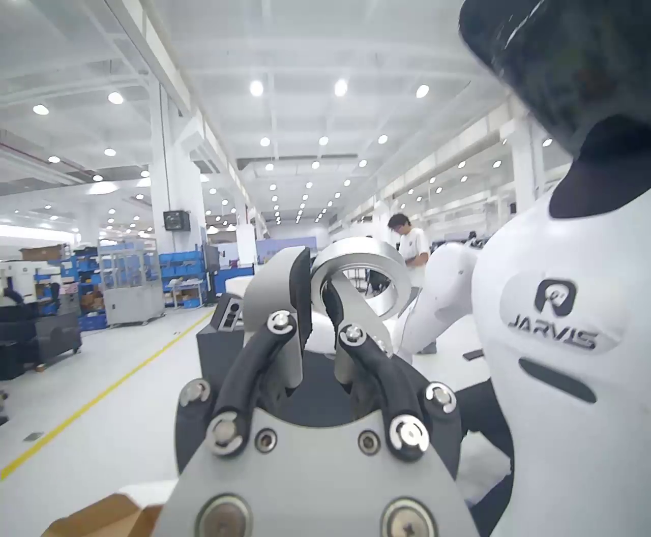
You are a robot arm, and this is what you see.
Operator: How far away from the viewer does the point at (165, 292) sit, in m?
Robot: The depth is 6.372 m.
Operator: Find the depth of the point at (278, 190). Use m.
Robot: It's 8.070 m away.
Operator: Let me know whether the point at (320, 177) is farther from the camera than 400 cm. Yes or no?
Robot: Yes.
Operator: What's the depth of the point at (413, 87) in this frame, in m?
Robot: Looks like 5.049 m.
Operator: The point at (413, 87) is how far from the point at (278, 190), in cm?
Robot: ~468.8 cm
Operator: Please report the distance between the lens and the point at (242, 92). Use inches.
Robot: Roughly 200.9 in from the viewpoint.
